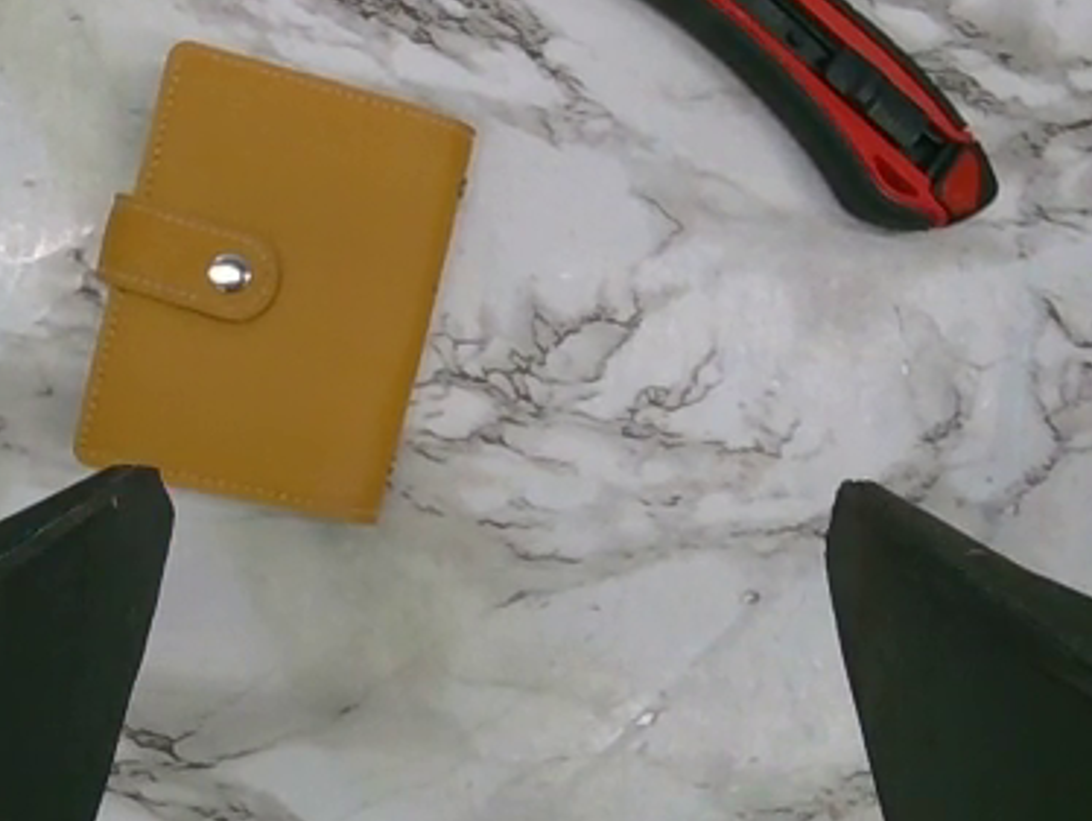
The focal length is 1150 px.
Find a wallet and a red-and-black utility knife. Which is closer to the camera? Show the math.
Wallet: pixel (275, 249), depth: about 27.5 cm
Red-and-black utility knife: pixel (891, 147), depth: about 31.4 cm
Comparison: 27.5 < 31.4
Answer: wallet
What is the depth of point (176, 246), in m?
0.268
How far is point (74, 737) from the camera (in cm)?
12.1
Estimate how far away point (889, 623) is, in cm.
12.3
